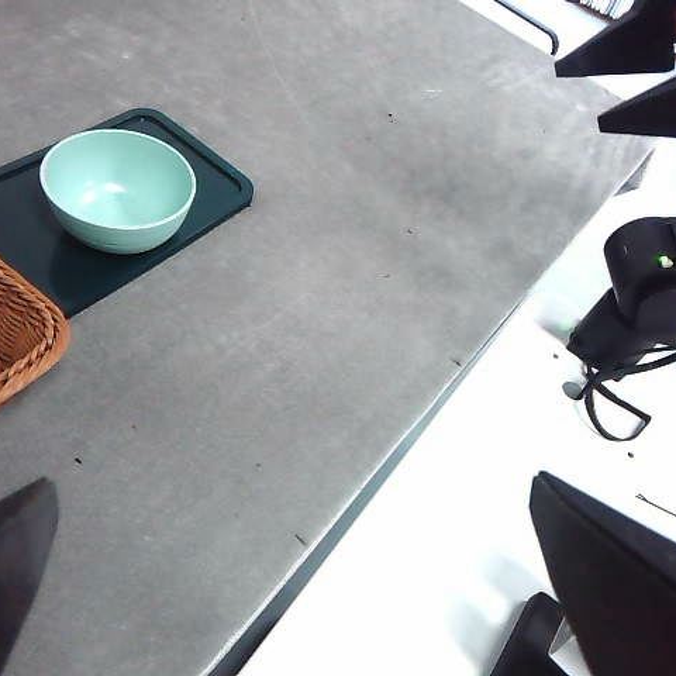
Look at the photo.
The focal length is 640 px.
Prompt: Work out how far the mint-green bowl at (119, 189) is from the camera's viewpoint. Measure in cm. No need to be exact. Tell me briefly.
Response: In camera coordinates, the mint-green bowl at (119, 189) has a depth of 58 centimetres.

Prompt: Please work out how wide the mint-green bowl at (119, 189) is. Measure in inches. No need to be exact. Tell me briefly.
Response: The span of the mint-green bowl at (119, 189) from edge to edge is 5 inches.

